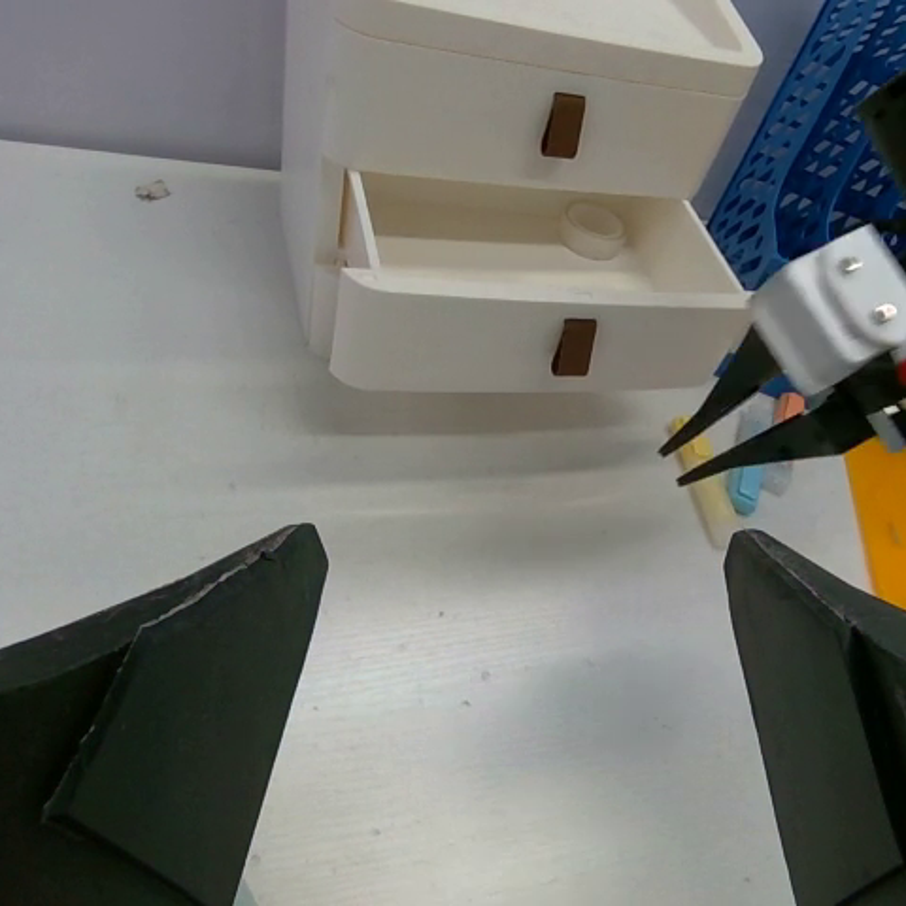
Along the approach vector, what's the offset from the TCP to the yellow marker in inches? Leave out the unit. 9.3
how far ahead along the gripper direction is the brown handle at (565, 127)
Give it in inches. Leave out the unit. 13.9
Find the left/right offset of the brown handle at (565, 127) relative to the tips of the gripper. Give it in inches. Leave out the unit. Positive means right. 0.5
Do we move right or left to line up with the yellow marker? right
